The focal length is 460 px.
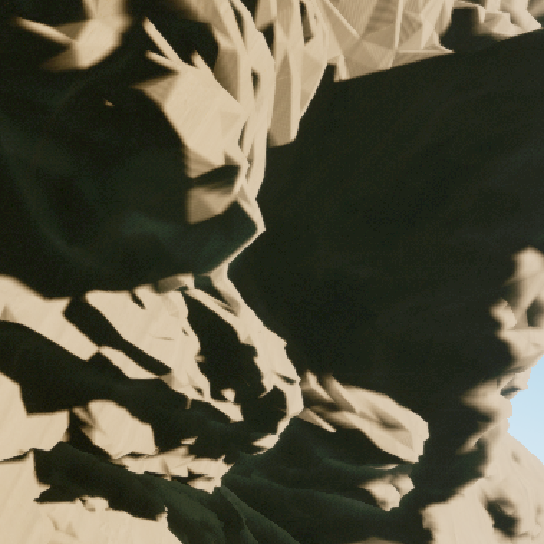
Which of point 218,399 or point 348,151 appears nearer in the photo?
point 218,399

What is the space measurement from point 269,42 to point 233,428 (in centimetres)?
1418

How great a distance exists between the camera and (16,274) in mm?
9772

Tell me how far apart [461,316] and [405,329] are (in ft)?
9.19

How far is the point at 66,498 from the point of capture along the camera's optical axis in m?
14.6

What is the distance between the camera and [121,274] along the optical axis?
40.5ft

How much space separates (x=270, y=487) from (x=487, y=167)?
2087cm

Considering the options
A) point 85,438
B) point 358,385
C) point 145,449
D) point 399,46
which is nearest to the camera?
point 85,438

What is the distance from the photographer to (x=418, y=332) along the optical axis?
2543 cm

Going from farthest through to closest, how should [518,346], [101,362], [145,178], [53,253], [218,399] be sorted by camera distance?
1. [518,346]
2. [218,399]
3. [101,362]
4. [53,253]
5. [145,178]

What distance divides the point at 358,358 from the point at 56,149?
18.2m

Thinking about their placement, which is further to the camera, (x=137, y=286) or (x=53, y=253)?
(x=137, y=286)

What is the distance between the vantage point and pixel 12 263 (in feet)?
31.7

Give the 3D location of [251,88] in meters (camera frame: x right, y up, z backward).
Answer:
(-0.49, 4.28, -10.32)

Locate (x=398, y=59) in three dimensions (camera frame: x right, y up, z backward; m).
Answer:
(5.14, 8.79, -18.78)

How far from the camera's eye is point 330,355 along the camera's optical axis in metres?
22.6

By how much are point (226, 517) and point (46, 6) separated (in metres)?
27.7

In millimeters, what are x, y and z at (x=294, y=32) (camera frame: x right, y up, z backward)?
(663, 7203, -13304)

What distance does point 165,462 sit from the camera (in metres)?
16.2

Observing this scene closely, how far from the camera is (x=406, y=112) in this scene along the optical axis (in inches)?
808

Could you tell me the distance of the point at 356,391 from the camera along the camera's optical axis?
22426 millimetres

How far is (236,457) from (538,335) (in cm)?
1729

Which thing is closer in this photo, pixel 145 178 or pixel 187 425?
pixel 145 178
